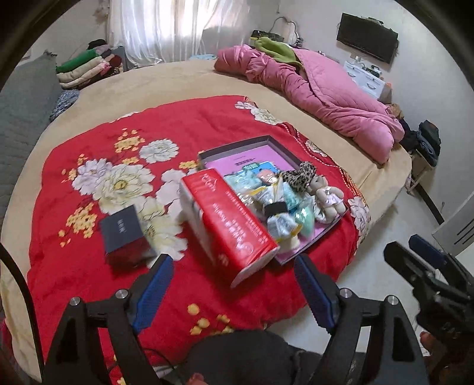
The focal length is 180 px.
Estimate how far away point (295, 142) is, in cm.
52.2
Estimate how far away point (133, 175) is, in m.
0.389
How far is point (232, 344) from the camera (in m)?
0.226
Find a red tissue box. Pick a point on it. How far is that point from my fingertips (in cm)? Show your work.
Where the fingertips would meet: at (234, 254), depth ≈ 13.1 cm
Red tissue box: at (237, 243), depth ≈ 23.0 cm
Ahead = object depth - fingertip depth = 23.0 - 13.1 = 9.9 cm
Right of the fingertips ≈ 0.3 cm
Down from the fingertips ≈ 1.3 cm
Straight-line distance = √(ahead² + right² + down²) = √(9.9² + 0.3² + 1.3²) = 10.0 cm
